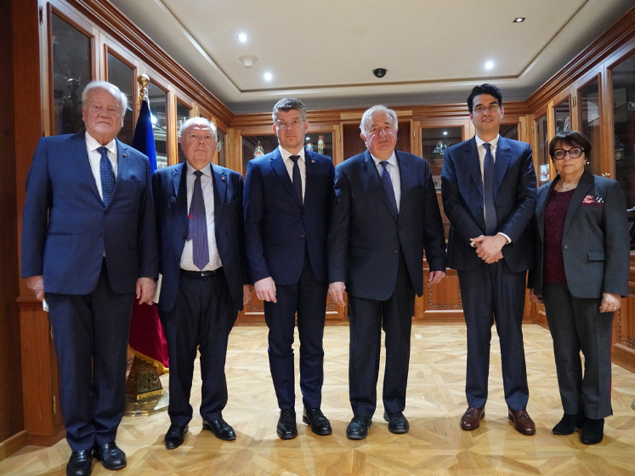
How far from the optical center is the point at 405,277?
2.10 meters

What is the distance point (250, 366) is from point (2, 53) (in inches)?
98.3

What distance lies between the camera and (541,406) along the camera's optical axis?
8.09 ft

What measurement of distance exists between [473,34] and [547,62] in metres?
1.11

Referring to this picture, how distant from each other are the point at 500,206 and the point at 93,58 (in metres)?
2.47

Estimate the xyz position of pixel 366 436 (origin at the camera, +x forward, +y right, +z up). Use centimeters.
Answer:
(208, 23, -93)

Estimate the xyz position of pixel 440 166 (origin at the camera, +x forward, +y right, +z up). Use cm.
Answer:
(525, 145, 85)

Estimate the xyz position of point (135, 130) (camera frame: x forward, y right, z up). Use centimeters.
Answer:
(275, -111, 66)

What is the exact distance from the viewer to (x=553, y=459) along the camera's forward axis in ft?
6.02

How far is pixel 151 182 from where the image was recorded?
7.04ft

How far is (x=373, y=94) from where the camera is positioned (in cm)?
523

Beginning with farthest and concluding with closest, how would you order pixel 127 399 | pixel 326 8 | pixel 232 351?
pixel 232 351
pixel 326 8
pixel 127 399

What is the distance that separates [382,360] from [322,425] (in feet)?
4.71

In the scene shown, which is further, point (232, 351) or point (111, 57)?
point (232, 351)

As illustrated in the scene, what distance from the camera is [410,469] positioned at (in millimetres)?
1788

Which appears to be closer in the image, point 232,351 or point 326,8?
point 326,8

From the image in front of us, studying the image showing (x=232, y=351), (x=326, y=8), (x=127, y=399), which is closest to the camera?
(x=127, y=399)

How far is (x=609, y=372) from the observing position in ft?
6.56

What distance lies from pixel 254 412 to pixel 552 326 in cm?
161

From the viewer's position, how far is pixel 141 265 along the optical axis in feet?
6.52

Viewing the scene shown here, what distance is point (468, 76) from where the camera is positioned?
468cm

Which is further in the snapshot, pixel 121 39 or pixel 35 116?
pixel 121 39

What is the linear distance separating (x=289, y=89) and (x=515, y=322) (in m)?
3.79
